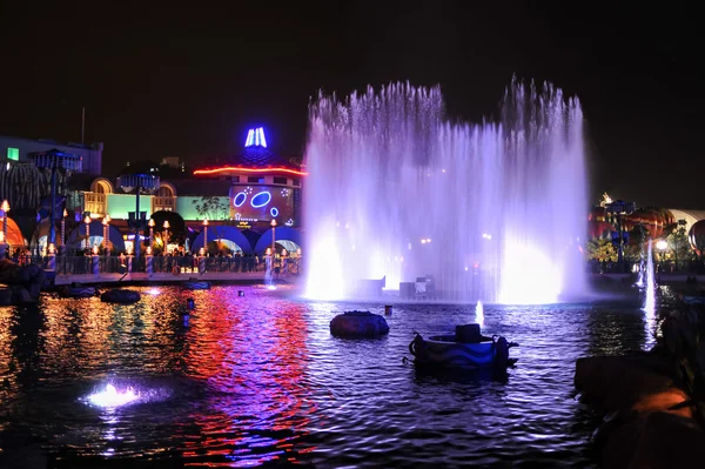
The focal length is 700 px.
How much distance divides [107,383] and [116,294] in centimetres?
1909

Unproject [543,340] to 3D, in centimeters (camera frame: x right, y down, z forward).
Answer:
(499, 277, 1820)

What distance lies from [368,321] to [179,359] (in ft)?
18.8

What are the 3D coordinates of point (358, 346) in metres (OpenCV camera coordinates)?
(0.16, 2.81, 17.50)

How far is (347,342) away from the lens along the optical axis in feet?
59.4

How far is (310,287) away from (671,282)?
1175 inches

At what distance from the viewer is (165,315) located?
2495cm

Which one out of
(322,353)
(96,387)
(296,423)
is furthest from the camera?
(322,353)

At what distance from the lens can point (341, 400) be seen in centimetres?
1141

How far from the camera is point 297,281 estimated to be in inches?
1909

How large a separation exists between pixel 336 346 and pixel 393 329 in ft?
11.7

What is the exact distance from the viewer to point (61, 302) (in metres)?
30.0

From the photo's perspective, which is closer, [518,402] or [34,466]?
[34,466]

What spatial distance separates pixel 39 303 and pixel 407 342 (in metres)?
18.4

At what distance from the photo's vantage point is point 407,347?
674 inches

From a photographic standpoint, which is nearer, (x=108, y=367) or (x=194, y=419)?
(x=194, y=419)

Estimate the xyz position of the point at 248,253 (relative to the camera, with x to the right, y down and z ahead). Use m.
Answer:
(-10.92, 1.97, 73.06)

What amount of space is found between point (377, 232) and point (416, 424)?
2911cm

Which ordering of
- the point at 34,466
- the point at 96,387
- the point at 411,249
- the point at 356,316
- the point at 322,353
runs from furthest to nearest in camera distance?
the point at 411,249, the point at 356,316, the point at 322,353, the point at 96,387, the point at 34,466

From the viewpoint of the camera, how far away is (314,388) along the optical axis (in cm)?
1234

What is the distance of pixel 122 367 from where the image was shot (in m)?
14.3

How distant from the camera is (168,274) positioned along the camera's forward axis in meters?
48.5

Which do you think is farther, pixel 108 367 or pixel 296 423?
pixel 108 367
